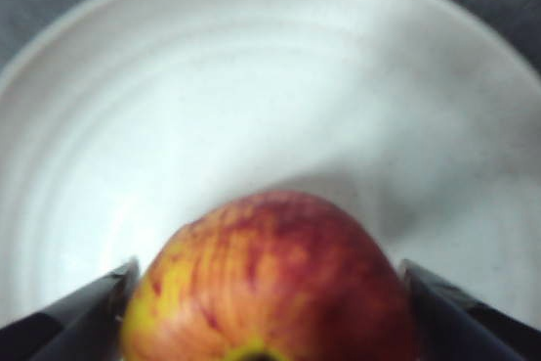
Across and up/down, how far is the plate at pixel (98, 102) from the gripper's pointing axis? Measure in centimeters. left by 5.3, up by 4.8
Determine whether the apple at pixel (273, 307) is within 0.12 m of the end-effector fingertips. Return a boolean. true
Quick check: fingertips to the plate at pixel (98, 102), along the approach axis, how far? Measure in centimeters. 2.2
